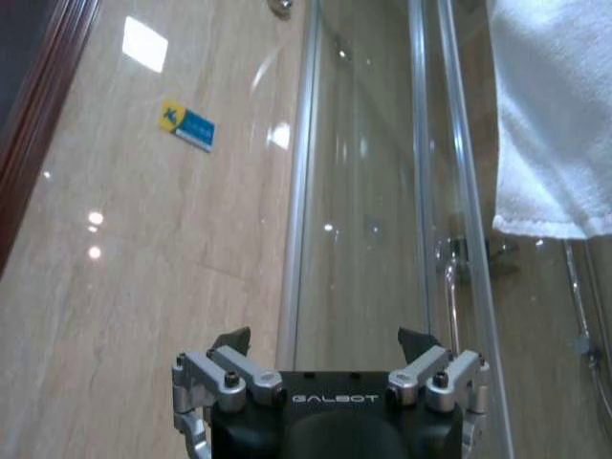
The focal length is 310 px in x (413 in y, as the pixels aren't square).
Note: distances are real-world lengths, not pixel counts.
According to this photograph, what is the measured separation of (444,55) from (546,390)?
2.976 feet

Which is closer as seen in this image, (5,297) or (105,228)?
(5,297)

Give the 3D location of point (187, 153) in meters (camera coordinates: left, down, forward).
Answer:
(0.279, -0.133, 0.715)

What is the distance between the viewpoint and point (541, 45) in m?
0.390

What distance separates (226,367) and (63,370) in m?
0.529

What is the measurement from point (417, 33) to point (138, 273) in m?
0.648

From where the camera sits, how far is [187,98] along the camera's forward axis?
0.745 metres

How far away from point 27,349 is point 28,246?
126 millimetres

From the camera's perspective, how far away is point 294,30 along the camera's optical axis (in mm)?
1027

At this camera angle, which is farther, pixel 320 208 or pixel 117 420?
pixel 320 208

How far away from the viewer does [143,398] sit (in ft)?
1.836

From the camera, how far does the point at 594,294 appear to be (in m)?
0.944

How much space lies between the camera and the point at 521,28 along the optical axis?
417 mm

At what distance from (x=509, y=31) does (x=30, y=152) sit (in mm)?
770

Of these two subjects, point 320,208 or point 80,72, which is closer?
point 80,72

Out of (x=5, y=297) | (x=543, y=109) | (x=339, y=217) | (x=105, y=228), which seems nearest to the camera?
(x=543, y=109)

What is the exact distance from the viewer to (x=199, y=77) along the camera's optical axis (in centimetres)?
77.6

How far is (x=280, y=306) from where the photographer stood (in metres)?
0.762

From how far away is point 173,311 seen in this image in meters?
0.622

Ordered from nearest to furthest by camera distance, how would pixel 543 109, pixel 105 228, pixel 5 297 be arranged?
pixel 543 109 → pixel 5 297 → pixel 105 228

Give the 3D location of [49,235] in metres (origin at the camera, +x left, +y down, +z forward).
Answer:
(0.448, 0.007, 0.533)

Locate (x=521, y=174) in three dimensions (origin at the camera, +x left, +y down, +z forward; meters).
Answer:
(-0.267, -0.053, 0.391)

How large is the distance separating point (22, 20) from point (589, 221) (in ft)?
3.321
